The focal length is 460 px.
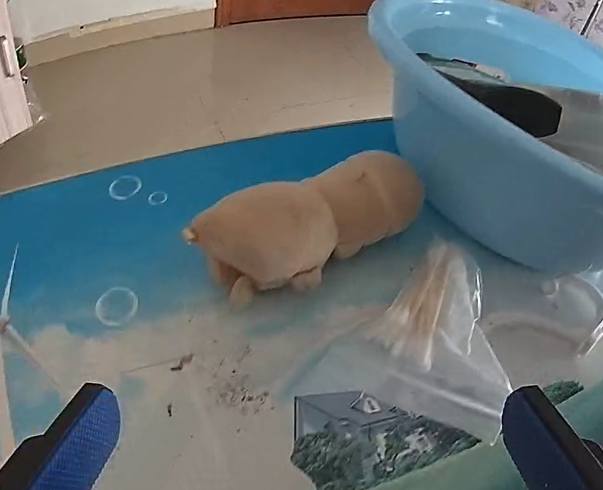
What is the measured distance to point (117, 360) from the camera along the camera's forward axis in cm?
18.5

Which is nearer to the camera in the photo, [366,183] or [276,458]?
[276,458]

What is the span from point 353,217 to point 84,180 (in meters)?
0.162

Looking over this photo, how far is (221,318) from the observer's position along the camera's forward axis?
20.6 cm

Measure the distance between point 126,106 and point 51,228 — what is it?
1.091 meters

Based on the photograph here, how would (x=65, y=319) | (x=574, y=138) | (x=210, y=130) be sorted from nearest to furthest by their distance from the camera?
1. (x=65, y=319)
2. (x=574, y=138)
3. (x=210, y=130)

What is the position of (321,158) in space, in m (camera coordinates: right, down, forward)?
(0.013, -0.055, 0.291)

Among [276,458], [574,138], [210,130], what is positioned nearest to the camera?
[276,458]

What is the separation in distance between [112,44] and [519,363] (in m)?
1.607

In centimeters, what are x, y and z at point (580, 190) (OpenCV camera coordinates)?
(11.2, -2.3, 16.1)

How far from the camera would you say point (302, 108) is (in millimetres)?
1279

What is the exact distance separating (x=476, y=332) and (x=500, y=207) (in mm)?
63

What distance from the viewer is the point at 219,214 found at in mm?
180

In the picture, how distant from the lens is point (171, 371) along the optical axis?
18.6 cm

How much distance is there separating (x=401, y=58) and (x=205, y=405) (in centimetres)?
17.5

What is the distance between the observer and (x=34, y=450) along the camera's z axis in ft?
0.241

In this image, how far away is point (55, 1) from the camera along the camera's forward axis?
46.50 inches

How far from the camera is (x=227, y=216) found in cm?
18.1

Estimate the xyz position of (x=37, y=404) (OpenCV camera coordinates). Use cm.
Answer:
(-11.3, 6.7, 16.5)

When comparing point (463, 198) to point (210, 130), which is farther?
point (210, 130)

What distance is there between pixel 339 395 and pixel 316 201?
85 millimetres

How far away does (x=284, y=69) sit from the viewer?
1.409 m
